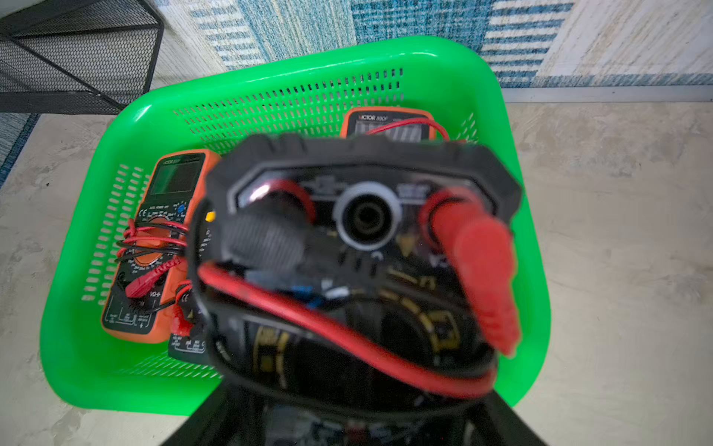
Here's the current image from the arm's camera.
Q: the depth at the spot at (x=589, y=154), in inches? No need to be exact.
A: 10 in.
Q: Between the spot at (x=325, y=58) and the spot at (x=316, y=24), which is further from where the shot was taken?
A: The spot at (x=316, y=24).
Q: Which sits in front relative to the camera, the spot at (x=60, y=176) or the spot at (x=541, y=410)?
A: The spot at (x=541, y=410).
